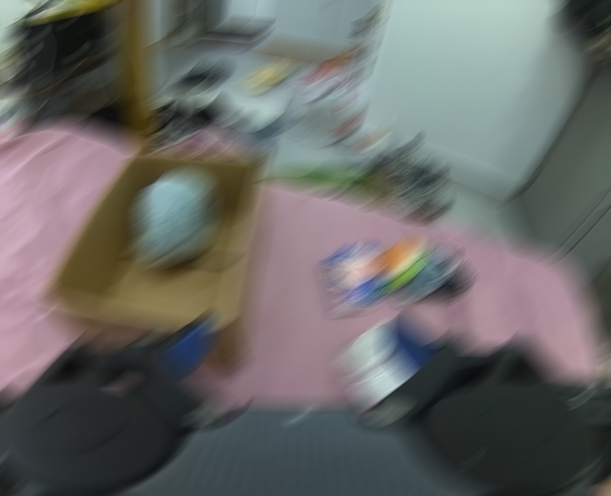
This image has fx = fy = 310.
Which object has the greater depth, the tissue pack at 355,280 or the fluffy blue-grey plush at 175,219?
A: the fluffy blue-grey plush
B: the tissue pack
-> B
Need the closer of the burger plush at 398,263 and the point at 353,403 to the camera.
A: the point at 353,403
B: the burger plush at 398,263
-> A
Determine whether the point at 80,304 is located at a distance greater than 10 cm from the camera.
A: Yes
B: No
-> A
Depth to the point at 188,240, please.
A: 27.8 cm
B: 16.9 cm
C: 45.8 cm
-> A
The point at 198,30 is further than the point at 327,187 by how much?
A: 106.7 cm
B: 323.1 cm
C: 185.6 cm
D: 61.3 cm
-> A
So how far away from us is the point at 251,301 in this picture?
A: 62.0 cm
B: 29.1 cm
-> B
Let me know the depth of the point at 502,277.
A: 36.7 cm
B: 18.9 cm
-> A
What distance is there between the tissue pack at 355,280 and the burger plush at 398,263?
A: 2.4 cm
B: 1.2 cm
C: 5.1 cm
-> C
